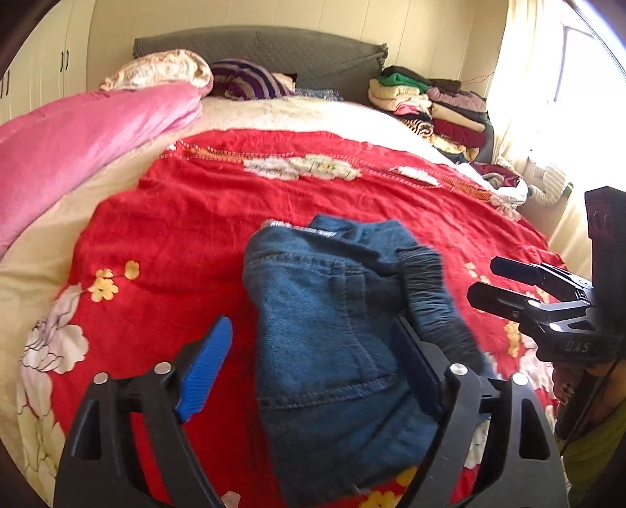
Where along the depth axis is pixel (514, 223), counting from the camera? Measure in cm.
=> 37.5 cm.
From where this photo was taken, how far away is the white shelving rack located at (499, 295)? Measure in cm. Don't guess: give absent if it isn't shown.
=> absent
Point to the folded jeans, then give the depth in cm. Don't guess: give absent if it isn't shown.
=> (333, 336), 13.4 cm
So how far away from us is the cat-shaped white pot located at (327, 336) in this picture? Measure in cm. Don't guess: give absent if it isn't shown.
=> absent
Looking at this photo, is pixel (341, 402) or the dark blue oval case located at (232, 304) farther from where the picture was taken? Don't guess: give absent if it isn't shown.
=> absent
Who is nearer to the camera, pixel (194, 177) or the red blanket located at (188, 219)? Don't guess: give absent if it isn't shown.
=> I'd say the red blanket located at (188, 219).
